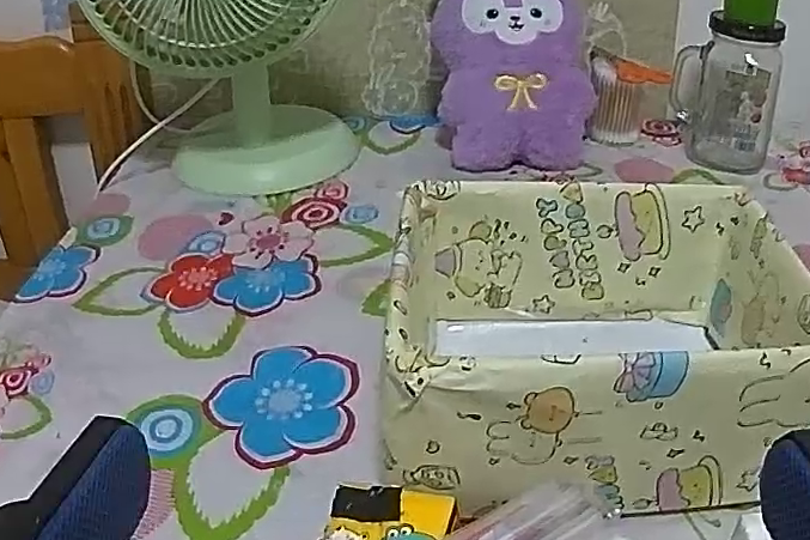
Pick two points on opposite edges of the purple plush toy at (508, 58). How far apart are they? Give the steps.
True span ≈ 12.3 cm
Edge pixels: (446, 65), (582, 50)
Span in the image = √((582 - 446)² + (65 - 50)²) = 137 px
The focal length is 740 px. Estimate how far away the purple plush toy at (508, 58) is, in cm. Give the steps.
Depth = focal length × true span / span in the image = 740 × 12.3 / 137 = 66.4 cm
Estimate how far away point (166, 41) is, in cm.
50.1
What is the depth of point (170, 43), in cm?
50.6
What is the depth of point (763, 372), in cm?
26.8
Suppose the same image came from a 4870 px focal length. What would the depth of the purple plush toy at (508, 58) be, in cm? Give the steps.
Depth = focal length × true span / span in the image = 4870 × 12.3 / 137 = 437.2 cm
